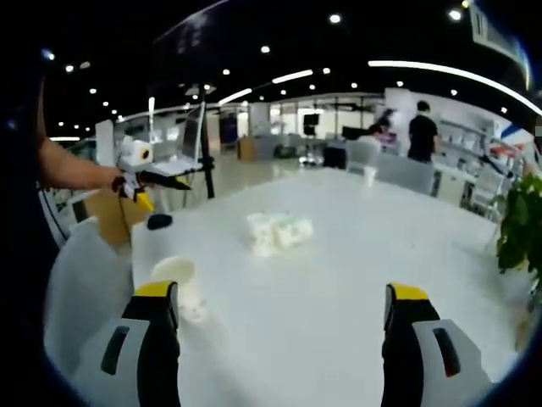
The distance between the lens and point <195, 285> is 0.7 ft.
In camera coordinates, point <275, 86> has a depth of 17.1 ft.
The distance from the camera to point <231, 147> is 19.8 ft.
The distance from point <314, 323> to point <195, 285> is 0.6 ft.
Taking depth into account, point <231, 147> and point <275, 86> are 8.9 ft apart.
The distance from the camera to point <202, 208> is 2.1 ft.
